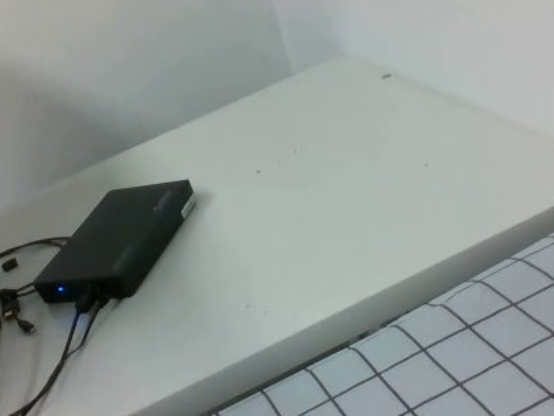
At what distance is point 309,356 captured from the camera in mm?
647

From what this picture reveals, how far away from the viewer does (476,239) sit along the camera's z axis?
0.688 meters

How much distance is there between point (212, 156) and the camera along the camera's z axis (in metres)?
0.980

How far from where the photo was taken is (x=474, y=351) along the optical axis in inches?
23.30

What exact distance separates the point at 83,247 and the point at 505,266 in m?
0.373

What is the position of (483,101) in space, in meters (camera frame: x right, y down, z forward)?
(0.210, -0.108, 0.864)

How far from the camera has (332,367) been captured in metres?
0.610

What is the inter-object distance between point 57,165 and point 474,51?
0.580 meters

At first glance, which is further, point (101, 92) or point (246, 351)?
point (101, 92)

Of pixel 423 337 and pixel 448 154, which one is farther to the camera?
pixel 448 154

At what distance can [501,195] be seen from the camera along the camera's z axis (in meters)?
0.749

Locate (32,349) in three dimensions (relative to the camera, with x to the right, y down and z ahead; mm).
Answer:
(-211, 122, 697)

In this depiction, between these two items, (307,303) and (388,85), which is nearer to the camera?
(307,303)

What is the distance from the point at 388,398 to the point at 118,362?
229 mm

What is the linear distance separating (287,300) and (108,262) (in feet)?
0.547

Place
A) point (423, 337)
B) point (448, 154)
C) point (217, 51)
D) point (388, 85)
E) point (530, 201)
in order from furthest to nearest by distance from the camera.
point (217, 51), point (388, 85), point (448, 154), point (530, 201), point (423, 337)

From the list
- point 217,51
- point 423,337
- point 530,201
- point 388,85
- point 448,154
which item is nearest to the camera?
point 423,337

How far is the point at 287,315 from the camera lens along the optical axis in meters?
0.657

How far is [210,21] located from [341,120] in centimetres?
28.2

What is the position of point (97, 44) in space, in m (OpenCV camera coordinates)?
(-0.234, -0.213, 1.082)

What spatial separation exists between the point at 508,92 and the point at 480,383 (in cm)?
36.0

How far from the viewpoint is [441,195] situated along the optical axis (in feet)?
2.535

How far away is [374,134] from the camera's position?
91.0 cm
